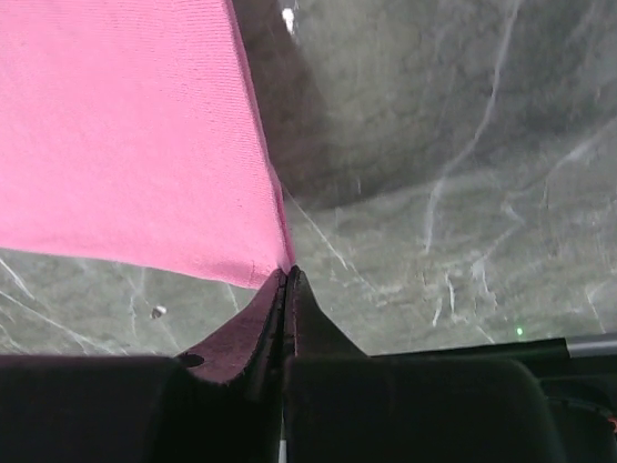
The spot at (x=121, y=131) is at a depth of 15 cm.
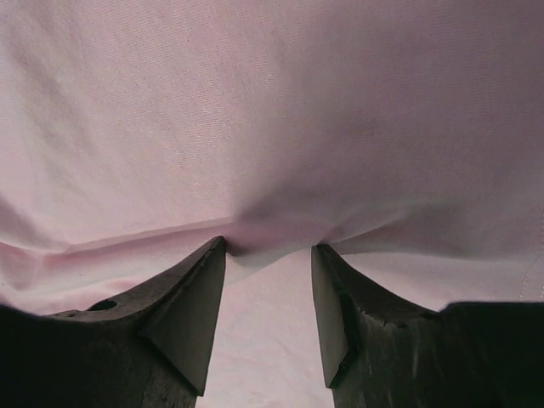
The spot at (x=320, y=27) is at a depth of 9 cm.
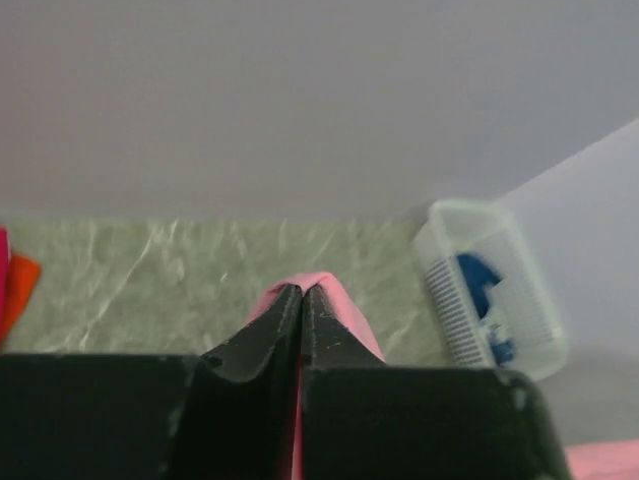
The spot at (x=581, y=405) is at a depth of 77 cm.
